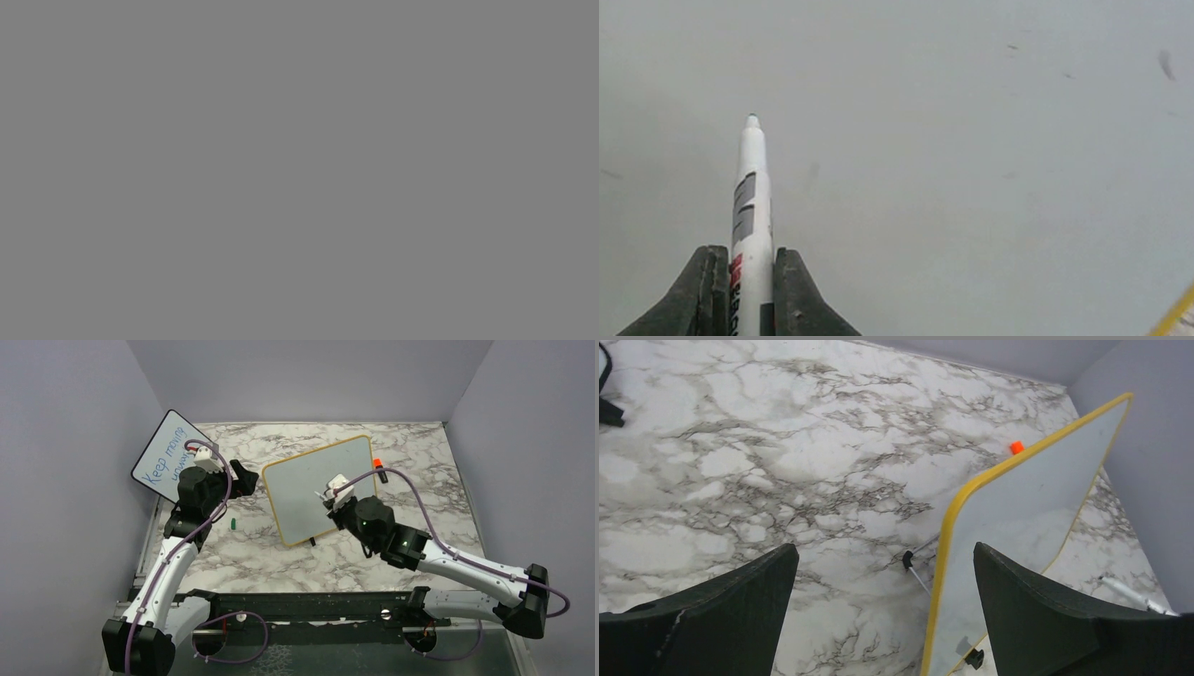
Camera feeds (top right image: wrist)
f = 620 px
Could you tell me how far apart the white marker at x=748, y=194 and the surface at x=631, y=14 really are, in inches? 5.2 inches
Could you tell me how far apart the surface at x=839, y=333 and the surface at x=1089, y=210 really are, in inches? 8.9 inches
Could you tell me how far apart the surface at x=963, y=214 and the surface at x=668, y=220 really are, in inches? 5.4 inches
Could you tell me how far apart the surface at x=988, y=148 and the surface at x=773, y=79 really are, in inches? 3.8 inches
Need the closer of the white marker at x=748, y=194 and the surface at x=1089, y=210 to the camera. the white marker at x=748, y=194
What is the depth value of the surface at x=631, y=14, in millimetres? 241 millimetres
